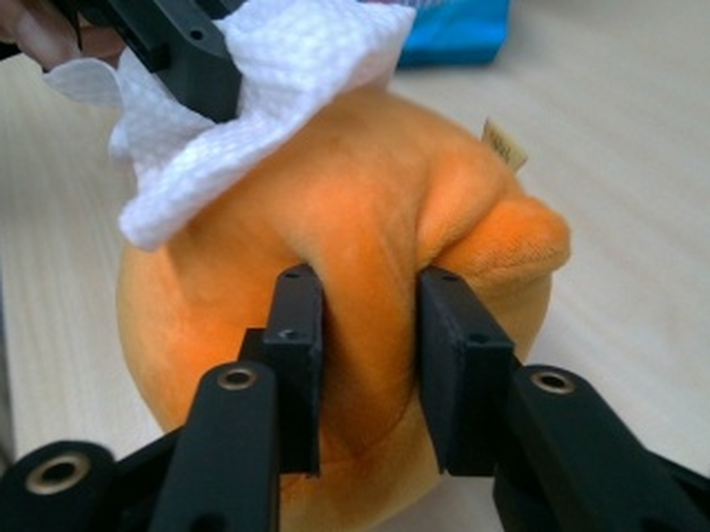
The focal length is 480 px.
**Between the spot at pixel x=482, y=105 and the orange plush toy near x=338, y=275, which is nearer the lens?**
orange plush toy near x=338, y=275

**Let me know the depth of the spot at pixel x=409, y=156. In cm, please. Number only.**
10.5

**distance from the spot at pixel x=546, y=25 to the spot at pixel x=424, y=147 (cm)? Number only.**
31.0

**I'm trying to figure out if the spot at pixel x=487, y=433 or the spot at pixel x=546, y=25 is closer to the camera. Which?**
spot at pixel x=487, y=433

**Which is at a greater distance from the camera, the spot at pixel x=518, y=462 or the spot at pixel x=424, y=147?**
spot at pixel x=424, y=147

**For the log: distance between the spot at pixel x=171, y=362 and the orange plush toy near x=338, y=275 (cm)? Number only.**
4.1

